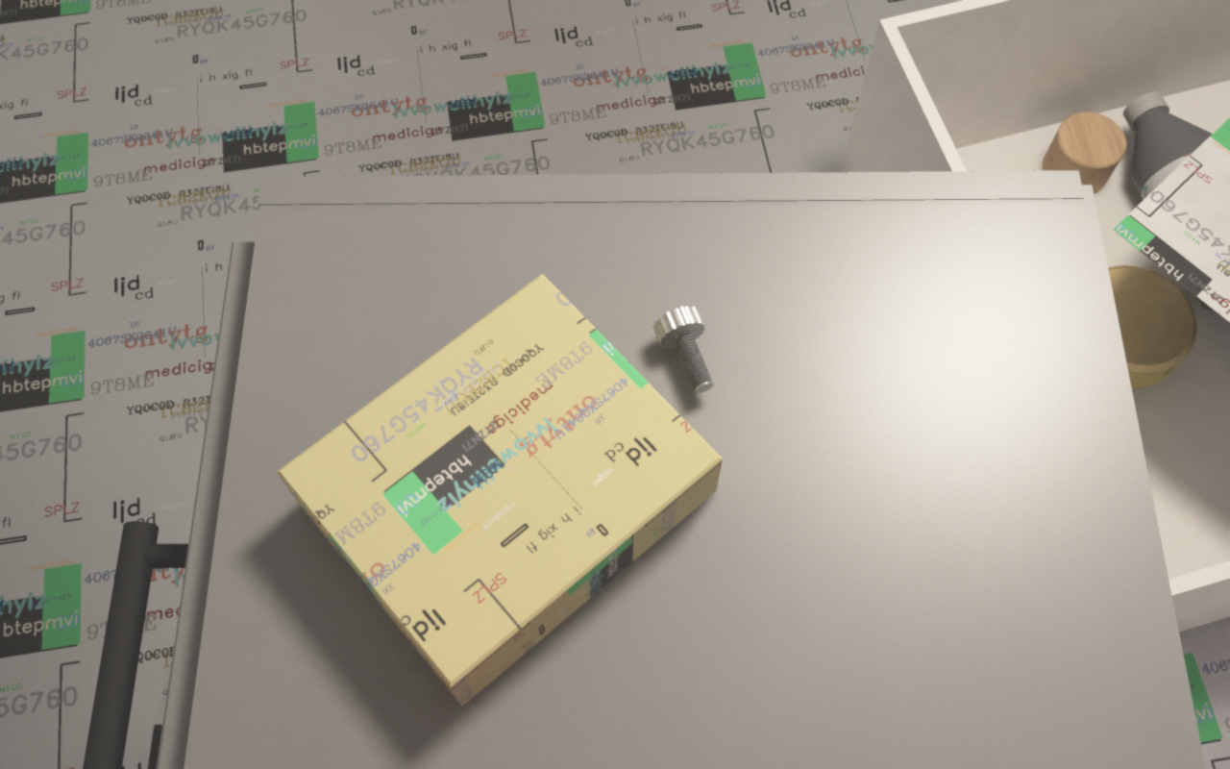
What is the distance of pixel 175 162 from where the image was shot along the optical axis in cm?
97.6

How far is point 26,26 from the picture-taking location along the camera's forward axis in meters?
1.03

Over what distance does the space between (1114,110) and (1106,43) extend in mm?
100

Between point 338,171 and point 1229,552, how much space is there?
69.6 cm

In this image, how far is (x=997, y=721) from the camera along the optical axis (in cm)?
32.8

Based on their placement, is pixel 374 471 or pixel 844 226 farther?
pixel 844 226

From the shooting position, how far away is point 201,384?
89.6 centimetres

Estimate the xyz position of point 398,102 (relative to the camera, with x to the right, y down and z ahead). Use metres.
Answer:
(-0.173, -0.225, 0.999)

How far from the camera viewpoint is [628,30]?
1028mm

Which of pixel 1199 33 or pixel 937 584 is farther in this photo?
pixel 1199 33

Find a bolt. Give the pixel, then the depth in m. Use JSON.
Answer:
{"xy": [683, 337], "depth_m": 0.366}

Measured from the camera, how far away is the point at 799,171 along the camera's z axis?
3.178ft

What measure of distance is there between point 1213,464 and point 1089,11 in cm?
32.3

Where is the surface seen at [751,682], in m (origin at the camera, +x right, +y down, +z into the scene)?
(0.036, 0.079, 0.333)

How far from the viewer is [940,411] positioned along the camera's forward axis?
0.37 m

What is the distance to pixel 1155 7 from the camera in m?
0.88

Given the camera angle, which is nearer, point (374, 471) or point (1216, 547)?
point (374, 471)

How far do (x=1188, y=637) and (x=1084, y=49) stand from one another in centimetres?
41.5
